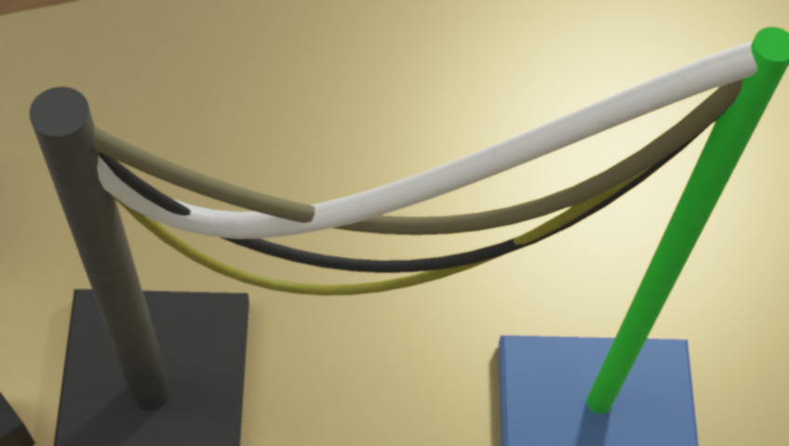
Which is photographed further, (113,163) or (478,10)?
(478,10)

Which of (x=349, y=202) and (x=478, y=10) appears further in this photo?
(x=478, y=10)

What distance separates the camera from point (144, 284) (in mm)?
745

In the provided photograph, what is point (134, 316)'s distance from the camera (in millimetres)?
597

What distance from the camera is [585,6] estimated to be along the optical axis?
846 millimetres

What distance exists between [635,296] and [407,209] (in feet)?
0.689

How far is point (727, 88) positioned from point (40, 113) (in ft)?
0.758

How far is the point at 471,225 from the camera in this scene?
1.738ft

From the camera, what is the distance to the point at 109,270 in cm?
55.2

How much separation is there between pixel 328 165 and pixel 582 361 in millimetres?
187

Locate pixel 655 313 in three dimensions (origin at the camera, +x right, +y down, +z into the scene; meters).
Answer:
(0.114, 0.040, 0.593)

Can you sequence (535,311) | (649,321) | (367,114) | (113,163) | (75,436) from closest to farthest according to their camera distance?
(113,163) → (649,321) → (75,436) → (535,311) → (367,114)

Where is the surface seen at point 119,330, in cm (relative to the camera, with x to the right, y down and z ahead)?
(-12.2, 4.8, 60.4)

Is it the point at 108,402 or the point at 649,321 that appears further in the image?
the point at 108,402

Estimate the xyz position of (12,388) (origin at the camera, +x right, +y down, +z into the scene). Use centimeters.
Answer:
(-20.1, 8.7, 71.3)

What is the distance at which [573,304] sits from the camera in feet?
2.459

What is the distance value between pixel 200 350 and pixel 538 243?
199 mm

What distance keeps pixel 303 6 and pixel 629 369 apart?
1.060 ft

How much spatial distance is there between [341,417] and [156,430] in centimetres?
9.6

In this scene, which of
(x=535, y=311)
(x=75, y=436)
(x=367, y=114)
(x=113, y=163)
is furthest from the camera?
(x=367, y=114)

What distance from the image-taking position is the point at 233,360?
2.328ft

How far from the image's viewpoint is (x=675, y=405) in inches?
27.87

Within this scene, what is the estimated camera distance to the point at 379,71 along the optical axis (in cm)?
81.7
